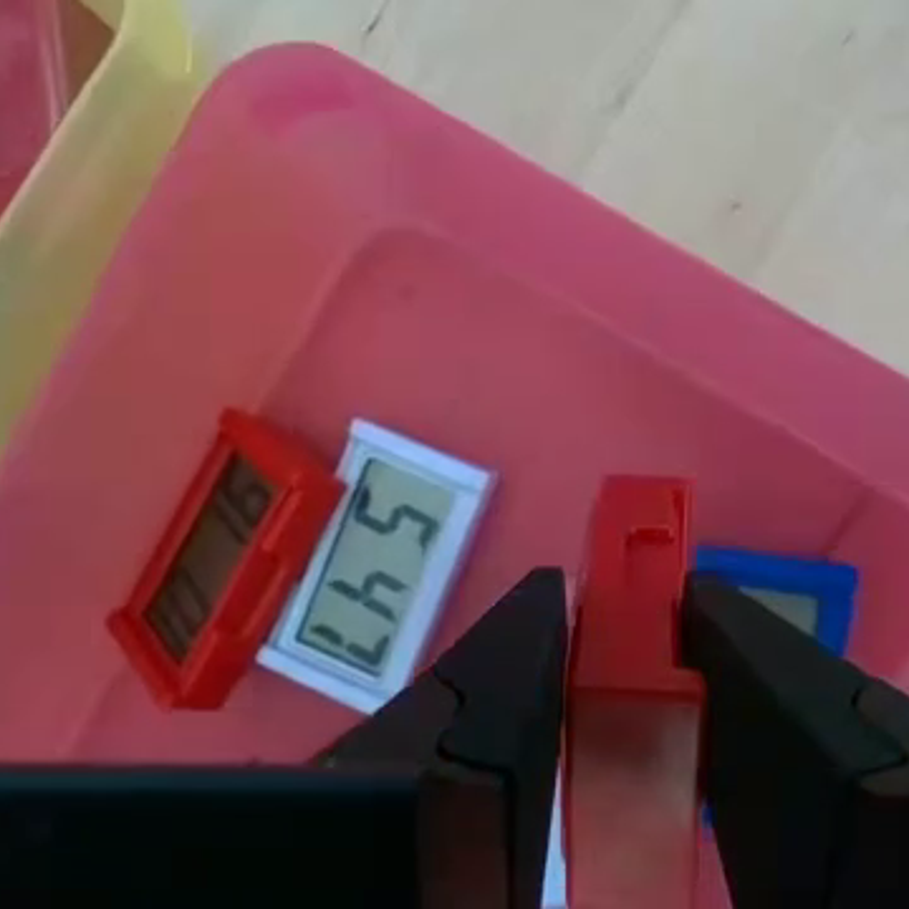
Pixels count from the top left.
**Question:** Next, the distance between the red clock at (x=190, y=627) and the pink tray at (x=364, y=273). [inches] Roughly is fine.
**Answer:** 4 in

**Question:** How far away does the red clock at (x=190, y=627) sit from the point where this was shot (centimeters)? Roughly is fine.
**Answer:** 19 cm

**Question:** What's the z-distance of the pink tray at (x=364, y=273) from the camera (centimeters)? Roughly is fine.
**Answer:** 20 cm

